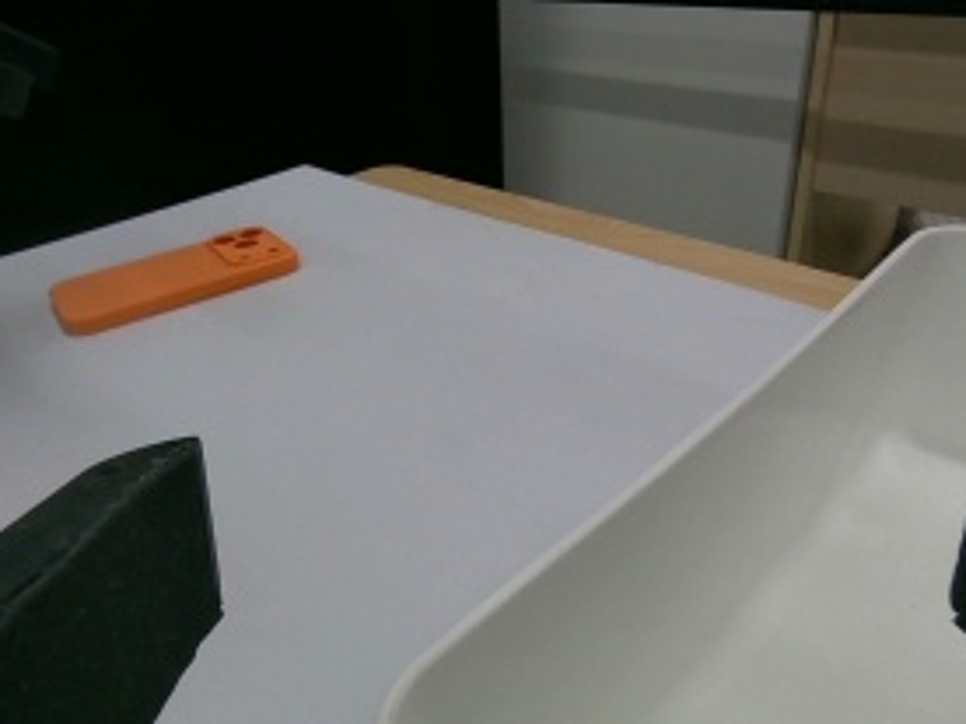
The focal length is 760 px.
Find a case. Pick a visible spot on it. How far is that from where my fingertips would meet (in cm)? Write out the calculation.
Where the fingertips would meet: at (573, 456), depth ~ 11.2 cm
Case: at (176, 285), depth ~ 48.1 cm
Forward = object depth - fingertip depth = 48.1 - 11.2 = 36.9 cm
Right of the fingertips ~ -22.2 cm
Down from the fingertips ~ -8.7 cm
Total distance = sqrt(forward**2 + right**2 + down**2) = sqrt(36.9**2 + (-22.2)**2 + (-8.7)**2) = 43.9 cm
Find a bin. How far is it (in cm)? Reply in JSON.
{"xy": [684, 571], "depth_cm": 19.9}
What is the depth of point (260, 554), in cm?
28.9
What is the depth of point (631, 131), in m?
1.627
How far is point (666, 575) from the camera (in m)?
0.190
